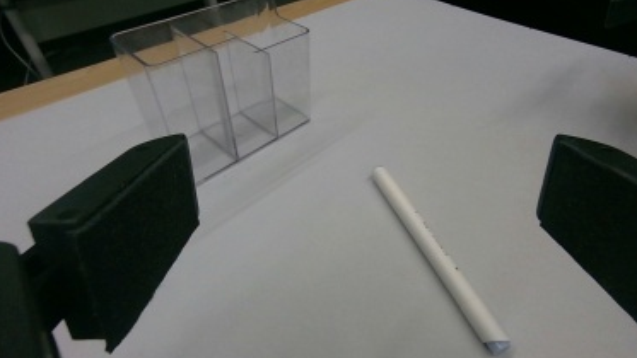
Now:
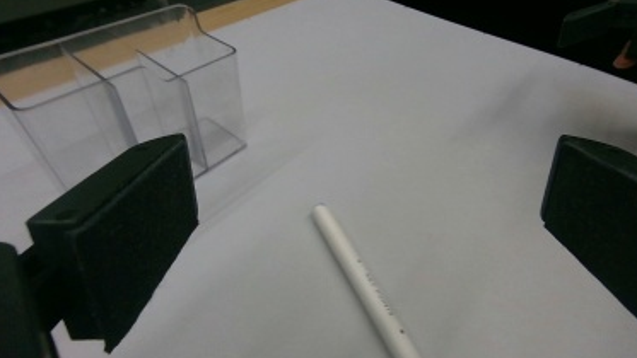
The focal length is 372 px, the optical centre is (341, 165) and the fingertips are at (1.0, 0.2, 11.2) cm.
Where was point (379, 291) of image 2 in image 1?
[434, 236]
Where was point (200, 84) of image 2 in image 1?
[279, 59]
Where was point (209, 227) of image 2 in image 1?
[277, 186]
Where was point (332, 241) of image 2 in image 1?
[391, 198]
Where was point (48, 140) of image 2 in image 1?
[164, 101]
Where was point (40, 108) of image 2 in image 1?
[164, 67]
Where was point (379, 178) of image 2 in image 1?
[431, 149]
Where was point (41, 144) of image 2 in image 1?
[161, 102]
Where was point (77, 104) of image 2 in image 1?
[187, 68]
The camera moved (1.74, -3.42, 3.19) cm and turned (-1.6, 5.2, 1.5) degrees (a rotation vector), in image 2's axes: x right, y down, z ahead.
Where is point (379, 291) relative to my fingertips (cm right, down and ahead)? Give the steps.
Same point in image 1: (434, 236)
Lens distortion: small
Corrected for the turn = (434, 236) rotated by (1.6, -5.2, -1.5) degrees = (400, 222)
Parallax in y = 222 - 291 = -69 px
Pixels from centre = 222 - 165 = 57 px
Depth = (focal length × move down - pixels from centre × move ahead) / parallax = (372 × (-3.42) - 57 × 3.19) / (-69) = (-1272.24 - 181.83) / (-69) = -1454.07 / (-69) = 21.1 cm
Right of the camera = (x - centre x) × depth / focal length = (379 - 341) × 21.1 / 372 = 2.2 cm
Down from the camera = (y - centre y) × depth / focal length = (291 - 165) × 21.1 / 372 = 7.1 cm
From the fingertips = (right, down, depth) - fingertips = (2.2, 7.1, 21.1) - (1.0, 0.2, 11.2) = (1.2, 6.9, 9.9) cm
Is that point where the fingertips would close? no
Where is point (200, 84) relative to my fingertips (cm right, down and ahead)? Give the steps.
Same point in image 1: (279, 59)
Lens distortion: small
Corrected for the turn = (279, 59) rotated by (1.6, -5.2, -1.5) degrees = (240, 48)
Parallax in x = 240 - 200 = 40 px
Pixels from centre = 240 - 341 = -101 px
Depth = (focal length × move right - pixels from centre × move ahead) / parallax = (372 × 1.74 - (-101) × 3.19) / 40 = (647.28 - (-322.19)) / 40 = 969.47 / 40 = 24.2 cm
Right of the camera = (x - centre x) × depth / focal length = (200 - 341) × 24.2 / 372 = -9.2 cm
Down from the camera = (y - centre y) × depth / focal length = (84 - 165) × 24.2 / 372 = -5.3 cm
From the fingertips = (right, down, depth) - fingertips = (-9.2, -5.3, 24.2) - (1.0, 0.2, 11.2) = (-10.2, -5.5, 13.0) cm
Is that point where the fingertips would close? no
